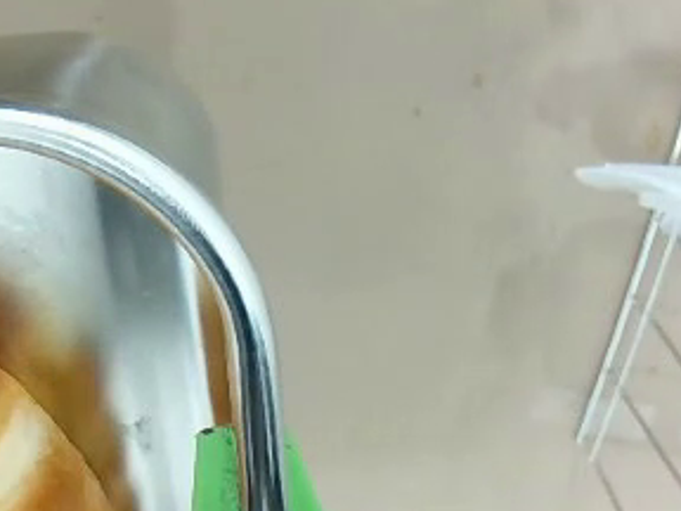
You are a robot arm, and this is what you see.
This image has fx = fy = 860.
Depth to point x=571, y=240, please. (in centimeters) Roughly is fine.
It's 36 centimeters away.
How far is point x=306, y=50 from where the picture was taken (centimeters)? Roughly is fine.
32 centimeters from the camera.
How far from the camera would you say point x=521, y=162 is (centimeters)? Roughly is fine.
I'd estimate 34 centimeters.
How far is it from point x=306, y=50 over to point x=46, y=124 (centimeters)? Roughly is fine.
Close to 24 centimeters.
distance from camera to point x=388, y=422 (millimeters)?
It's roughly 390 millimeters from the lens.
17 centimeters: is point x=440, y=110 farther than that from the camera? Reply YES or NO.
YES
